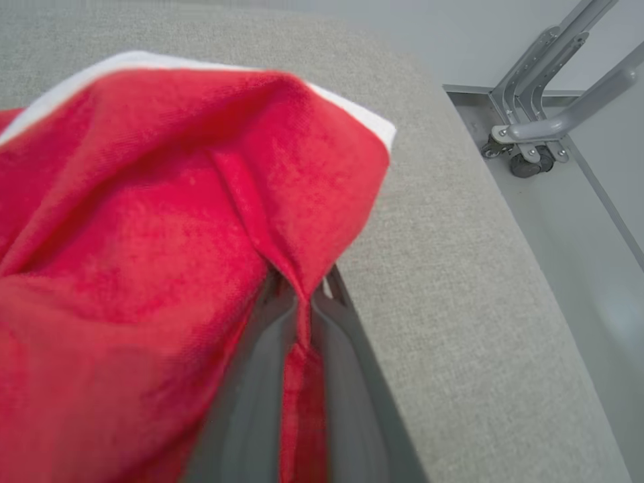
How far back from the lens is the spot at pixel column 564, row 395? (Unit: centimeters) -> 16.3 cm.
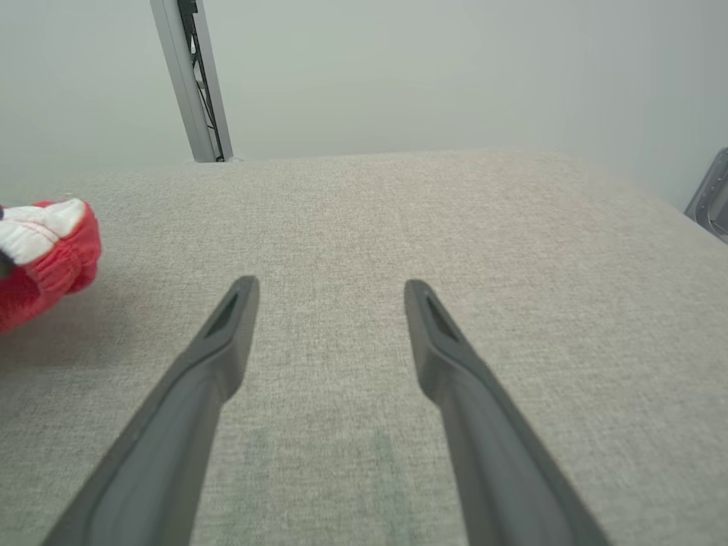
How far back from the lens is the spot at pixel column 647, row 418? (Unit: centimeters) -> 15.7 cm.
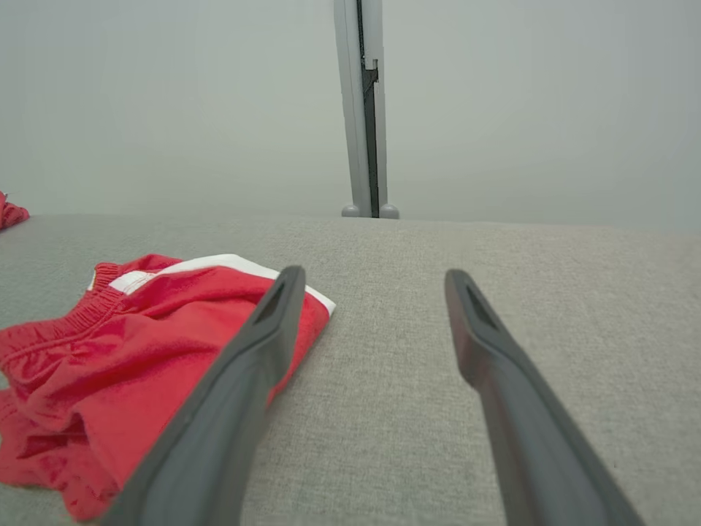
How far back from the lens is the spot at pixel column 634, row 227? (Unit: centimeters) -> 60.7 cm.
